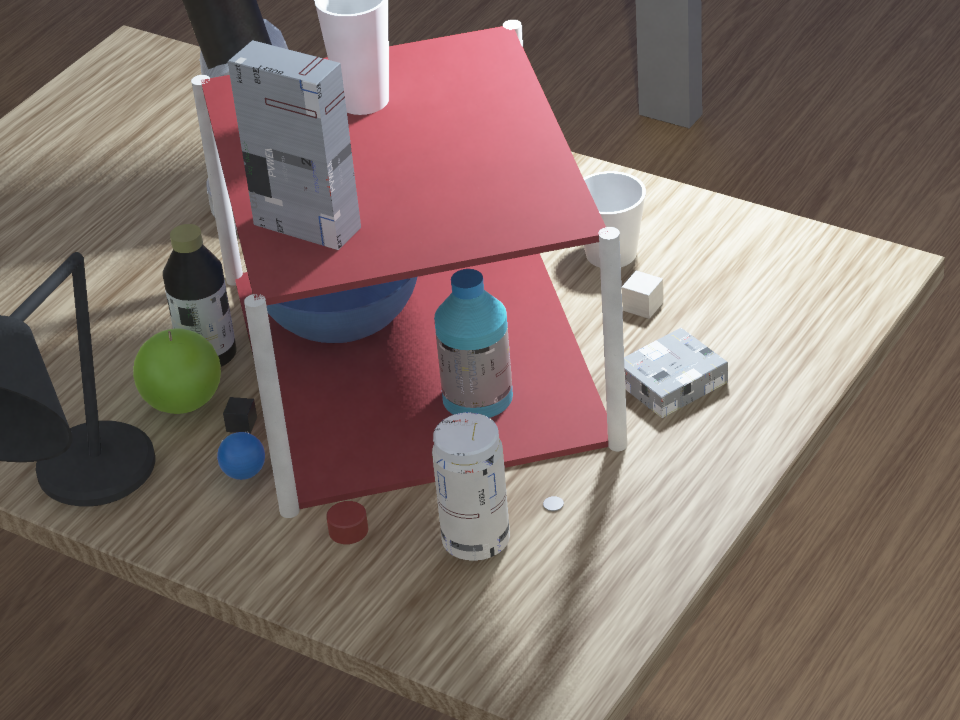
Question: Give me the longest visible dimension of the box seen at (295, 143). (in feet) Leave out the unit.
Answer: 0.6

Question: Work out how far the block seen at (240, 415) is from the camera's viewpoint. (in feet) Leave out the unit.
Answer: 7.2

